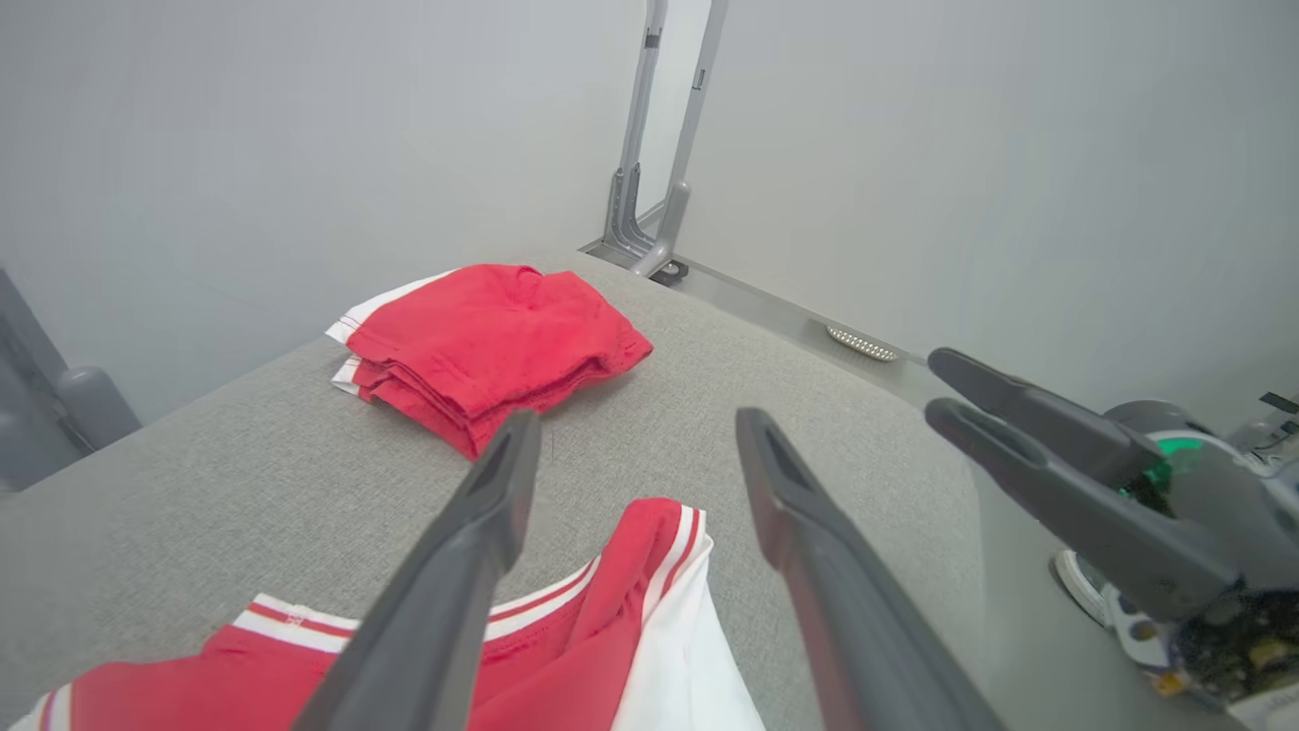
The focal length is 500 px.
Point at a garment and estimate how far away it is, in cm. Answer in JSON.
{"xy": [480, 343], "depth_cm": 30.3}
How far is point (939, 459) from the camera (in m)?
0.404
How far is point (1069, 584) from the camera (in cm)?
73.2
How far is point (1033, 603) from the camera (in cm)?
72.4
